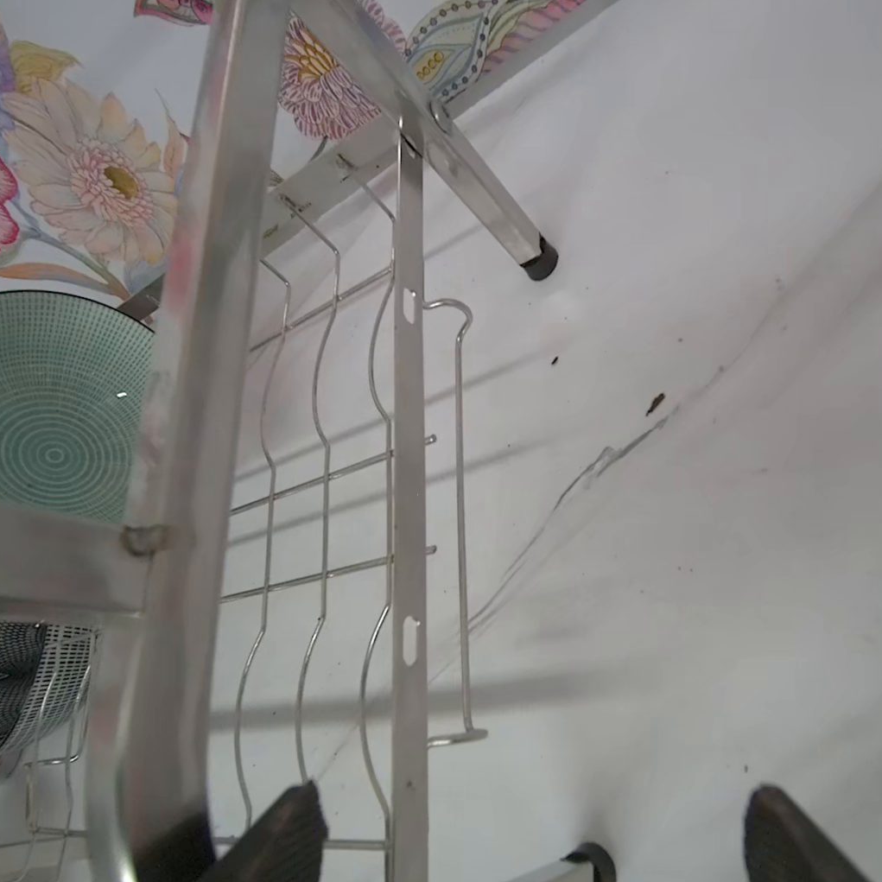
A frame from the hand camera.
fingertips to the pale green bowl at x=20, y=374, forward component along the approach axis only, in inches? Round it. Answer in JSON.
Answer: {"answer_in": 8}
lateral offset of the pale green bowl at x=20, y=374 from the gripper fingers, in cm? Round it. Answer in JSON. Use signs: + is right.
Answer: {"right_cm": -23}
